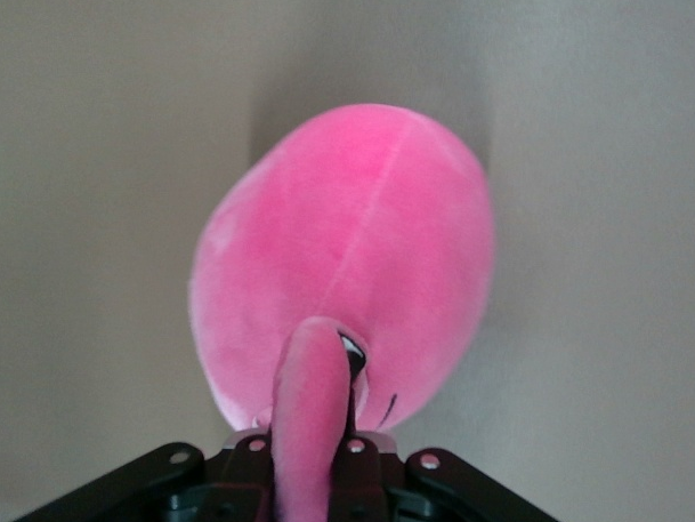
the surface at 656,369 / the surface at 371,239 distance (centimetres)	20.4
measured depth of the surface at 656,369 (centimetres)	24.4
depth at the surface at 476,102 (centimetres)	22.6
